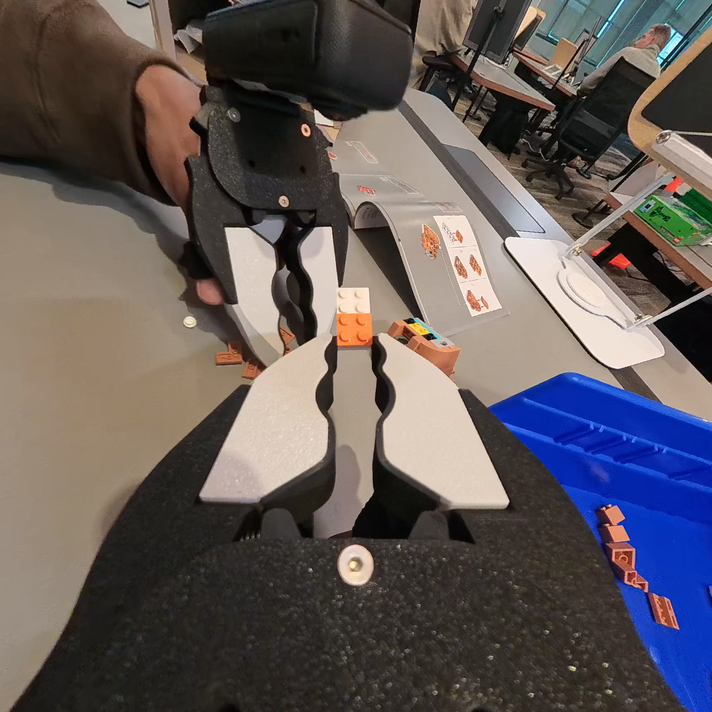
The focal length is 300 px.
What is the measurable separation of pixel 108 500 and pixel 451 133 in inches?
31.35

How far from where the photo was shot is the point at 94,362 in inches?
7.00

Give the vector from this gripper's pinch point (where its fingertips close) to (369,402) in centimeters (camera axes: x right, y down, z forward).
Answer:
(1.0, 4.3, 7.9)

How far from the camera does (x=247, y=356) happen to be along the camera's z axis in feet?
0.694

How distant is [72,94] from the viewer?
182 mm

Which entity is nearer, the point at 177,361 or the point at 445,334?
the point at 177,361

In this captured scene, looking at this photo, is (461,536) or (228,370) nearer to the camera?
(461,536)

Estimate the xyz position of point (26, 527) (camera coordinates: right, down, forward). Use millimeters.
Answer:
(-146, 76, 133)

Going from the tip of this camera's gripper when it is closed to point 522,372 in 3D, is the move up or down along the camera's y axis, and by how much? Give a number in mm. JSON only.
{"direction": "down", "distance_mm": 25}

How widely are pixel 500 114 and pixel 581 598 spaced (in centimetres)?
286.5

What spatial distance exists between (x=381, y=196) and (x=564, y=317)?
26.9cm

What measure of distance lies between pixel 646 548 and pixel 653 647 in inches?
2.50

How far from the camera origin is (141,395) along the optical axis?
0.176 metres

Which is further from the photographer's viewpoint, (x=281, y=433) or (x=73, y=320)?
(x=73, y=320)

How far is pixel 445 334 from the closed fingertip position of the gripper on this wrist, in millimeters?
168

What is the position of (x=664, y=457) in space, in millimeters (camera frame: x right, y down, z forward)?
(193, 64, 187)

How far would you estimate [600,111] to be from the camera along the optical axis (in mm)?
2793

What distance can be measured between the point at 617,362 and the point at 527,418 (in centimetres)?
27.6

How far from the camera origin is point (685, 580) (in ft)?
0.734

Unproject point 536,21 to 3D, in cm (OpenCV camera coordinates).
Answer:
(182.5, -338.6, 302.2)

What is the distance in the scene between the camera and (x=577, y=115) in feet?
9.380

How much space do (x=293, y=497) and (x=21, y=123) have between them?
30.5 centimetres

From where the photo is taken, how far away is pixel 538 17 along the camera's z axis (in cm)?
302.6

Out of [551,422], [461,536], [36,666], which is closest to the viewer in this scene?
[461,536]

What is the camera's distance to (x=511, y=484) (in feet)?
0.223

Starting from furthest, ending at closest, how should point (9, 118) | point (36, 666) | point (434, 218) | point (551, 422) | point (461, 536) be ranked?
point (434, 218), point (9, 118), point (551, 422), point (36, 666), point (461, 536)

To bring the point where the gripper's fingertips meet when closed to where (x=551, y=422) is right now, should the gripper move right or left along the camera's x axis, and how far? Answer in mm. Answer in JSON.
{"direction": "right", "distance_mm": 115}
